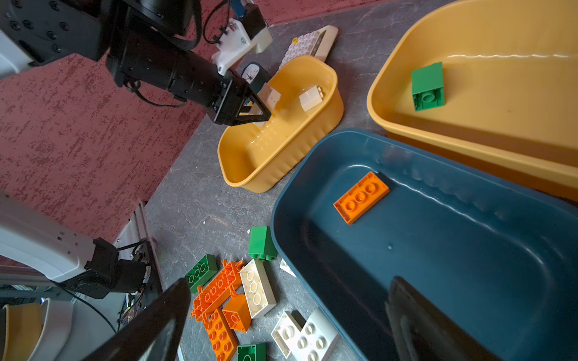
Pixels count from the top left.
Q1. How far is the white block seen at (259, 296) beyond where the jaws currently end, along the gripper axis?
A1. 5 in

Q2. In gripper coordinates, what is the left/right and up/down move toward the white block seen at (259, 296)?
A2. left: 1 in and down: 7 in

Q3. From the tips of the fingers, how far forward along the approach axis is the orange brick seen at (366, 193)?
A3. 6 in

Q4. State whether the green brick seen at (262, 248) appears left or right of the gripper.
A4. left

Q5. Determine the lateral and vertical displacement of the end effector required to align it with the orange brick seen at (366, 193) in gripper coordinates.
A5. right: 4 in and down: 2 in

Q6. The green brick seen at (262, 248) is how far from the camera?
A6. 12 in

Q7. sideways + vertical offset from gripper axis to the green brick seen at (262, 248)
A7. left: 1 in and down: 5 in

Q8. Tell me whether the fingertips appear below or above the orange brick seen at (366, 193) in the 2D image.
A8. below

